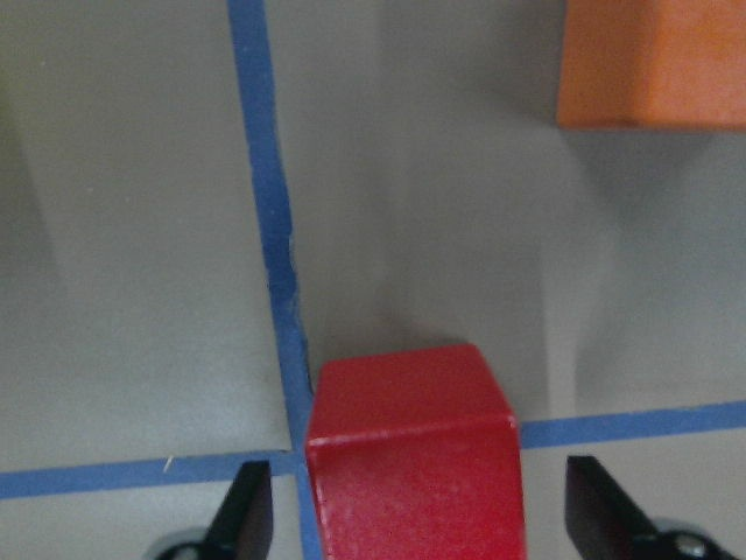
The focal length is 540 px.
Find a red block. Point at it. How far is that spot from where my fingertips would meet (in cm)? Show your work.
Where the fingertips would meet: pixel (416, 479), depth ≈ 16.0 cm
Red block: pixel (413, 440), depth ≈ 12.2 cm
Forward = object depth − fingertip depth = 12.2 − 16.0 = -3.8 cm
Right of the fingertips ≈ -0.3 cm
Down from the fingertips ≈ -2.3 cm
Total distance = √(forward² + right² + down²) = √((-3.8)² + (-0.3)² + (-2.3)²) = 4.5 cm
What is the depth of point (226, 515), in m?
0.115
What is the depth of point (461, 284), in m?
0.164
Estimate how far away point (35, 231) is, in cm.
15.8
